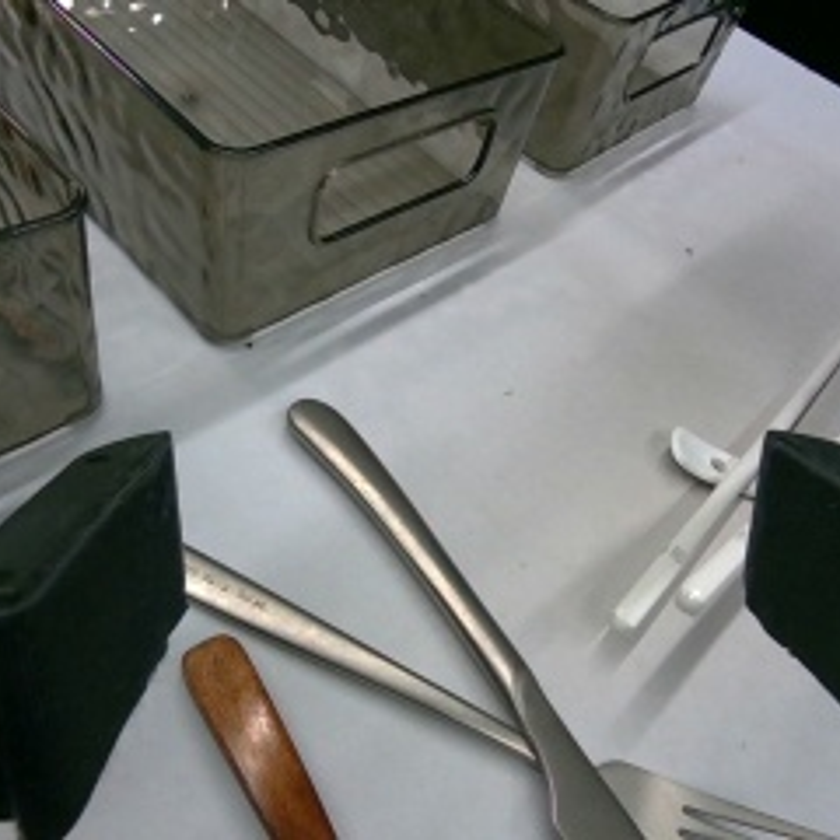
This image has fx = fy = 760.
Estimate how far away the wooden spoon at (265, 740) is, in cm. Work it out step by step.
True size ≈ 1.4 cm
Endpoints: (229, 760), (285, 730)
Size in the image = √((285 − 229)² + (760 − 730)²) = 64 px
Depth = focal length × true size / size in the image = 760 × 1.4 / 64 = 16.6 cm
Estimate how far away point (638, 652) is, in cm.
22.0
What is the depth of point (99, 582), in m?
0.074
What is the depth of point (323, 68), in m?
0.374
